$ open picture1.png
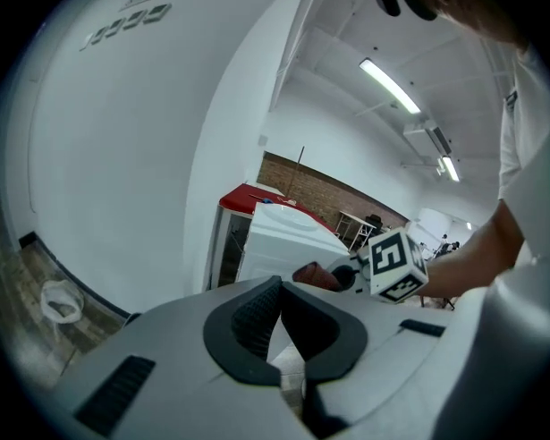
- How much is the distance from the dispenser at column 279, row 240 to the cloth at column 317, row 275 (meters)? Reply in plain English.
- Measured point to point, the dispenser at column 279, row 240 and the cloth at column 317, row 275 are 0.104 meters apart.
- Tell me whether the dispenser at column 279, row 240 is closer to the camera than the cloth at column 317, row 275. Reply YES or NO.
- NO.
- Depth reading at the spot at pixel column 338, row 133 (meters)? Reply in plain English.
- The scene depth at the spot at pixel column 338, row 133 is 2.397 meters.
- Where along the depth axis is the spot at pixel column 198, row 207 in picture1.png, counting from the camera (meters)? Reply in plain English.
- The camera sees the spot at pixel column 198, row 207 in picture1.png at a depth of 0.411 meters.
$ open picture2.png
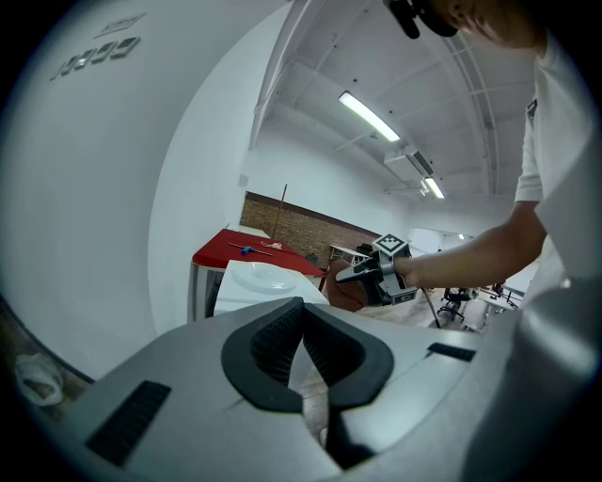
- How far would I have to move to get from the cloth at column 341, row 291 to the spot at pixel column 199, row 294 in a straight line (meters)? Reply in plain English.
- The estimated distance from the spot at pixel column 199, row 294 to the cloth at column 341, row 291 is 0.738 meters.
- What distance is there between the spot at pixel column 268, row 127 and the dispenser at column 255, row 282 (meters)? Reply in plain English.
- The estimated distance from the dispenser at column 255, row 282 to the spot at pixel column 268, row 127 is 3.050 meters.
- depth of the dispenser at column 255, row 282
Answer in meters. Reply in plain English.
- Measured from the camera, the dispenser at column 255, row 282 is 0.314 meters away.
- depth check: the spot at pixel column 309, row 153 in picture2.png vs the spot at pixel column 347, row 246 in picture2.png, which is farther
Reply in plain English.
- Given the spot at pixel column 309, row 153 in picture2.png and the spot at pixel column 347, row 246 in picture2.png, the farther one from the lens is the spot at pixel column 347, row 246 in picture2.png.
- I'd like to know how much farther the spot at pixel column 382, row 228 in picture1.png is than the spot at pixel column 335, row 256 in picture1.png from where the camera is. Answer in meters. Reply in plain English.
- Seen from the camera, the spot at pixel column 382, row 228 in picture1.png lies further off than the spot at pixel column 335, row 256 in picture1.png by about 2.634 meters.
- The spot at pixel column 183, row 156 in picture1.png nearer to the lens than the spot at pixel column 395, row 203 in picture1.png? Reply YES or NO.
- YES.
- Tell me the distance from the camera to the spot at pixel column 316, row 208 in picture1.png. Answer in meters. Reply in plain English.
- The spot at pixel column 316, row 208 in picture1.png sits 3.035 meters from the camera.
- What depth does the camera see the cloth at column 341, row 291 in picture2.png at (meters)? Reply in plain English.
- The distance from the camera to the cloth at column 341, row 291 in picture2.png is 0.325 meters.
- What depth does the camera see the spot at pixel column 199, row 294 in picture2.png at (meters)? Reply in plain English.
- Seen from the camera, the spot at pixel column 199, row 294 in picture2.png lies at a depth of 0.634 meters.
